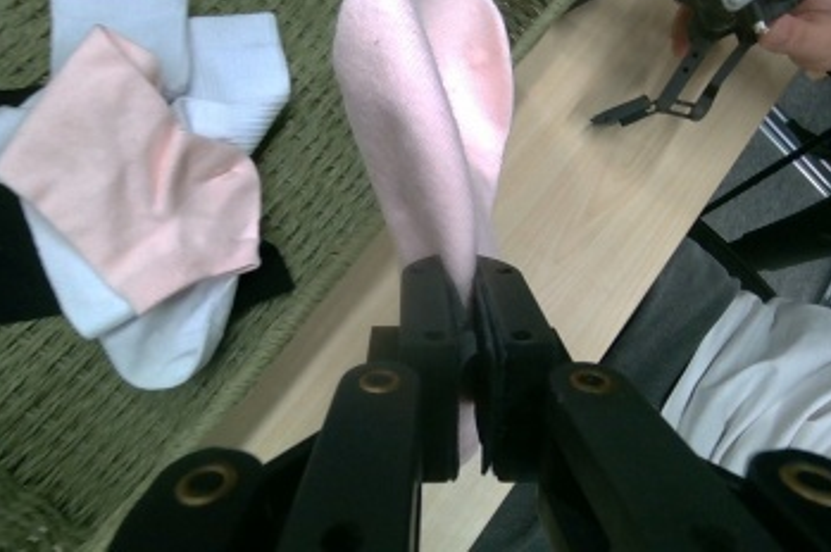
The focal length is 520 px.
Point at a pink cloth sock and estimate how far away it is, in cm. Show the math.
Location: (146, 189)
Endpoints: (79, 249), (189, 133)
Apparent size = √((189 - 79)² + (249 - 133)²) = 160 px
True size ≈ 7.4 cm
Distance = focal length × true size / apparent size = 520 × 7.4 / 160 = 24.1 cm
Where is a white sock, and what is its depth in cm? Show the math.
Location: (234, 101)
Endpoints: (194, 69), (290, 88)
Apparent size = √((290 - 194)² + (88 - 69)²) = 98 px
True size ≈ 5.3 cm
Distance = focal length × true size / apparent size = 520 × 5.3 / 98 = 28.1 cm
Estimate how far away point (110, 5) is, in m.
0.280
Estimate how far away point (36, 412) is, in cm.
26.2
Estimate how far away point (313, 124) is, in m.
0.315
